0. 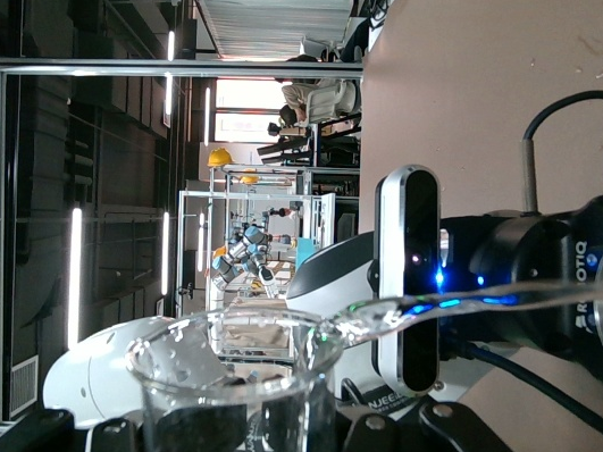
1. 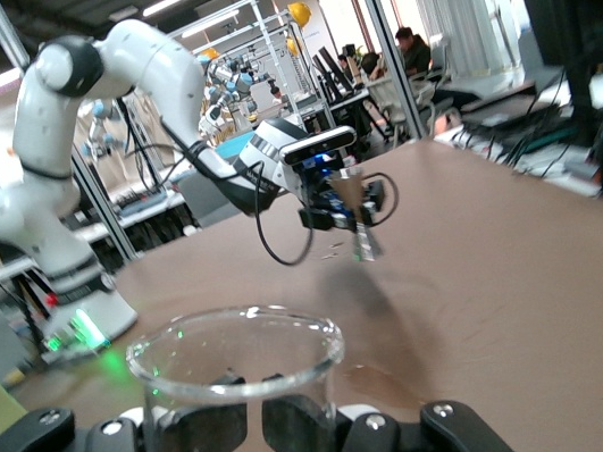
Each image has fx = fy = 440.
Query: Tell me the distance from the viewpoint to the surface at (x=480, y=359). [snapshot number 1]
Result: 509 millimetres
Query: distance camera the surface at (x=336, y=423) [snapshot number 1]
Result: 117 millimetres
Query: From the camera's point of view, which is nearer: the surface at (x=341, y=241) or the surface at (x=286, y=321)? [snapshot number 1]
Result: the surface at (x=286, y=321)
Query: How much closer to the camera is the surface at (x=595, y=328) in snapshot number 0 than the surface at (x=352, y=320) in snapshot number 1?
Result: 505 millimetres
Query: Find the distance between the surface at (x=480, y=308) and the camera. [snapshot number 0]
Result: 199 millimetres
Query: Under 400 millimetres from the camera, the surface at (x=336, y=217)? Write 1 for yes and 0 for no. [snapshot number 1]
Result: 0
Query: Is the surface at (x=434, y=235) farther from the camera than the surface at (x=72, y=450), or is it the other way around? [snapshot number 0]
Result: the surface at (x=434, y=235)
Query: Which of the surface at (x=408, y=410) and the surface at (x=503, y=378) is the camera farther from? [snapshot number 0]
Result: the surface at (x=503, y=378)
